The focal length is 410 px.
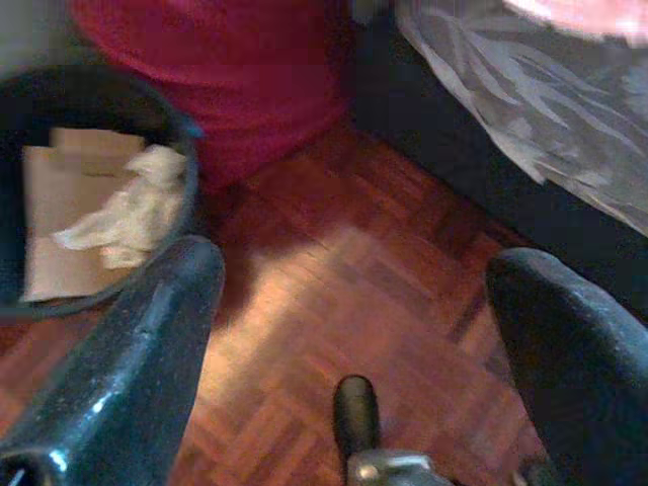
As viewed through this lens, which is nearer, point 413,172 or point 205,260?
point 205,260

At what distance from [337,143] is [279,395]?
48.4 centimetres

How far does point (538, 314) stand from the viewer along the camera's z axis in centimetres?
8.0

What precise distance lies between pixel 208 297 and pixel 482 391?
704 millimetres

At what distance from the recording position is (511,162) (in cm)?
59.9

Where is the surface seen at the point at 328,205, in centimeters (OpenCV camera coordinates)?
(0.8, -7.1, 77.3)

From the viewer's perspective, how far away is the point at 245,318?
692 millimetres

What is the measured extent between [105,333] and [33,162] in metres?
0.612

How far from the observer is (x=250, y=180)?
0.778 meters

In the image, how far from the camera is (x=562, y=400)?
0.072 m

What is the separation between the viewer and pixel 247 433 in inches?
25.12

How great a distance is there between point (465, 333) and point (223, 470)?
0.452 metres

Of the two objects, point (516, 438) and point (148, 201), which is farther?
point (516, 438)

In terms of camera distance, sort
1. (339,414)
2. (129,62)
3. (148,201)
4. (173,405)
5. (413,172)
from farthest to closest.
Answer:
(413,172) > (339,414) > (148,201) > (129,62) > (173,405)

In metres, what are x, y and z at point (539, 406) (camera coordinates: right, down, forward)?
(0.042, 0.032, 0.079)

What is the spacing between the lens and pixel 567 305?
2.82 inches

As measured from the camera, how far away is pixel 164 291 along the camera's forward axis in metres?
0.071
